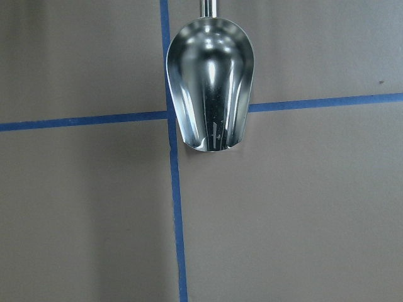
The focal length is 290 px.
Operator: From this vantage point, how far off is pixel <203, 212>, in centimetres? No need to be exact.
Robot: 36 centimetres
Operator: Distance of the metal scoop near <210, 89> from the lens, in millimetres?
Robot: 327 millimetres
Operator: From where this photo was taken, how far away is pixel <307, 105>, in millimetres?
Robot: 355 millimetres
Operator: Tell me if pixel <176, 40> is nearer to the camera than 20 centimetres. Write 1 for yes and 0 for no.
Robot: 0
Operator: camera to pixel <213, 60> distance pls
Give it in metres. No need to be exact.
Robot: 0.32 metres
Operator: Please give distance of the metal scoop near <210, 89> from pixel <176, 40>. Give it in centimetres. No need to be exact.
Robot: 6 centimetres
